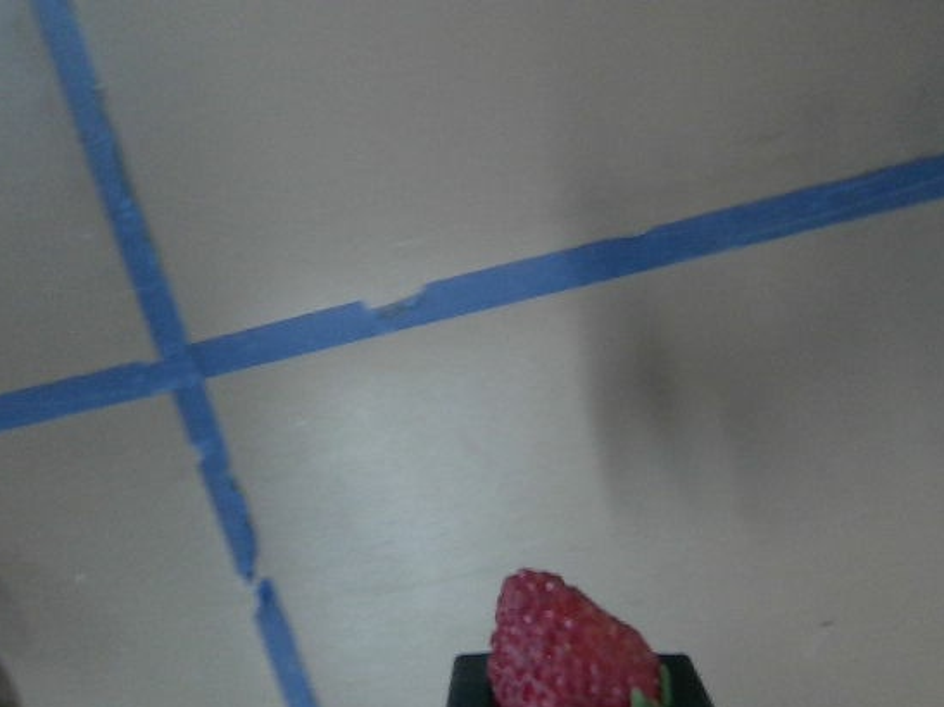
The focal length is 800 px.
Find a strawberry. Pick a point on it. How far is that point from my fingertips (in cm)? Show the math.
Where the fingertips would meet: pixel (572, 704), depth ~ 16.0 cm
Strawberry: pixel (580, 685), depth ~ 12.7 cm
Forward = object depth - fingertip depth = 12.7 - 16.0 = -3.3 cm
Right of the fingertips ~ -0.1 cm
Down from the fingertips ~ -1.5 cm
Distance = sqrt(forward**2 + right**2 + down**2) = sqrt((-3.3)**2 + (-0.1)**2 + (-1.5)**2) = 3.6 cm
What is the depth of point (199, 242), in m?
0.206
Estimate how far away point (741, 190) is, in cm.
19.2
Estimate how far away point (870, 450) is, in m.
0.204
